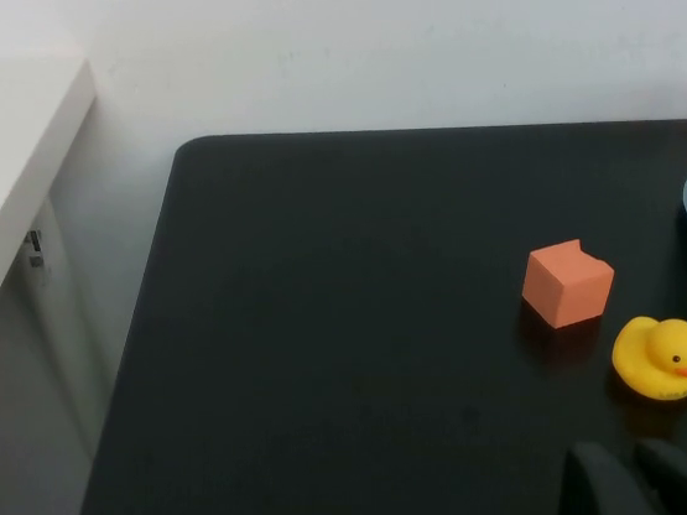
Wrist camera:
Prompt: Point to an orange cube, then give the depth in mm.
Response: (567, 282), 472 millimetres

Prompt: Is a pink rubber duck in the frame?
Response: Nope

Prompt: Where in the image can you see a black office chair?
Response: I can't tell, because I don't see any black office chair.

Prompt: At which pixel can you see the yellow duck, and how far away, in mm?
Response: (660, 357), 433 millimetres

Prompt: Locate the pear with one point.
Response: I can't find the pear in this picture.

